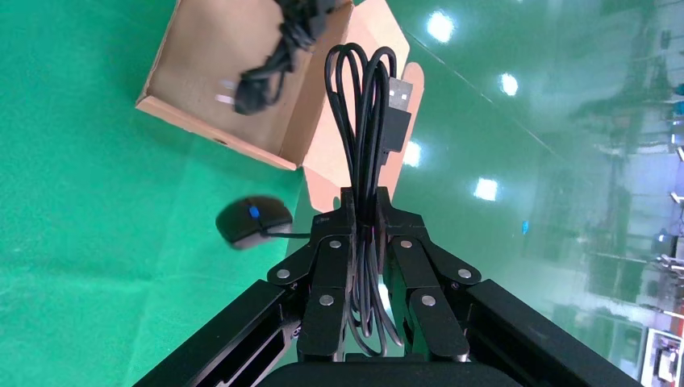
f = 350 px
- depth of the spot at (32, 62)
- 30.0 cm
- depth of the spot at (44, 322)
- 31.8 cm
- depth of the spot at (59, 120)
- 31.3 cm
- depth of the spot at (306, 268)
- 10.5 cm
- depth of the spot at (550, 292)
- 102.7 cm
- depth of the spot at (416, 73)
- 59.8 cm
